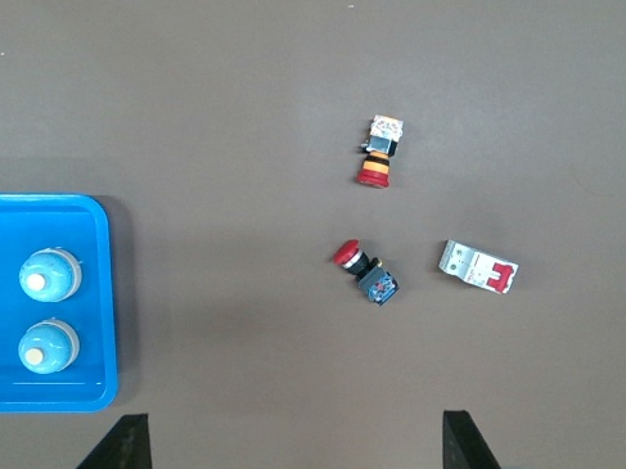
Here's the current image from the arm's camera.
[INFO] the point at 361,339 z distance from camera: 0.614m
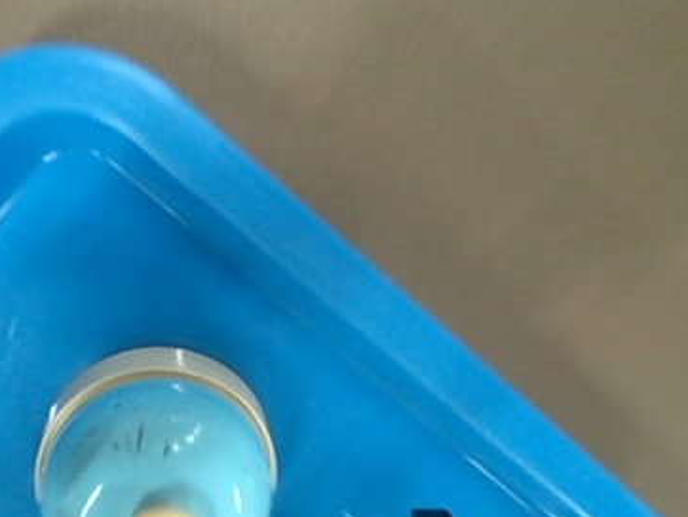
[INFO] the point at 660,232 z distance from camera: 0.223m
